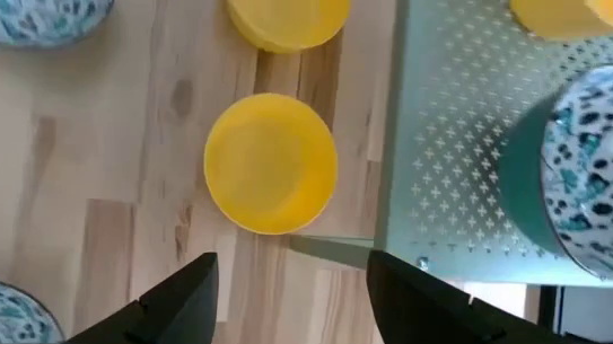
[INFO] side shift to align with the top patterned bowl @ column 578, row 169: 14.1 cm to the right.
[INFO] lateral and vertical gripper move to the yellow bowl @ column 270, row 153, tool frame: 0.3 cm to the left, 2.5 cm down.
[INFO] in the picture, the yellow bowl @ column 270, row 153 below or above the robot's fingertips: Above.
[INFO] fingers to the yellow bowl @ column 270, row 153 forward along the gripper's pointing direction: 25.6 cm.
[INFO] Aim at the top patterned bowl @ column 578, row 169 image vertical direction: Up.
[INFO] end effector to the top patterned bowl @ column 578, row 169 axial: 7.2 cm.
